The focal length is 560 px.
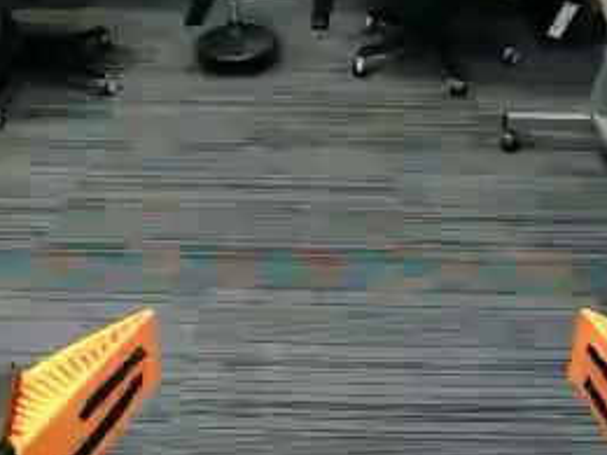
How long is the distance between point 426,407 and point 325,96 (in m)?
1.19

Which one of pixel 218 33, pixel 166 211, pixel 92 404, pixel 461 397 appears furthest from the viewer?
pixel 218 33

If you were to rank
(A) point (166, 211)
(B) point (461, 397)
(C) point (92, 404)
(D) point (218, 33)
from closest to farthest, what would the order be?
(C) point (92, 404) → (B) point (461, 397) → (A) point (166, 211) → (D) point (218, 33)

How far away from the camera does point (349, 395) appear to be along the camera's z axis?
1.13 meters

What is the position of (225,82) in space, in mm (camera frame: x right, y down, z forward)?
(-285, -535, 2046)

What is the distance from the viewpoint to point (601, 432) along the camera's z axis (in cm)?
103.6

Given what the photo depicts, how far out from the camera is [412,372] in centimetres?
115.7

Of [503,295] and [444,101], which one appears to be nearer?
[503,295]

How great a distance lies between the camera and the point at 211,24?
7.945 ft

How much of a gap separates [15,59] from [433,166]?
1.52 metres

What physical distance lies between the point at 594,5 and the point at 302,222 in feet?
5.24

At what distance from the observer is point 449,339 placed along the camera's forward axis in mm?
1207

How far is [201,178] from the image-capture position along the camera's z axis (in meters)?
1.65

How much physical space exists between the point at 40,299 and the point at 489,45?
185.7 cm

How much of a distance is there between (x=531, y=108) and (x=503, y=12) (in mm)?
842

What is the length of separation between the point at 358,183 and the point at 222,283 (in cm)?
50.0

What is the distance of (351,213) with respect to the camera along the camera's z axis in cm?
151.1

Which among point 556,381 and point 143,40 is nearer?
point 556,381

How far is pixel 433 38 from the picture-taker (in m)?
2.15

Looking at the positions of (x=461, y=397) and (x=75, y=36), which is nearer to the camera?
(x=461, y=397)

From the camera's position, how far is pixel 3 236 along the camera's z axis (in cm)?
150.8

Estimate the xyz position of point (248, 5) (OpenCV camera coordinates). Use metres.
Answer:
(-0.253, -1.035, 2.562)

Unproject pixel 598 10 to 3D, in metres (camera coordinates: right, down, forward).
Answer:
(1.187, -0.876, 2.104)
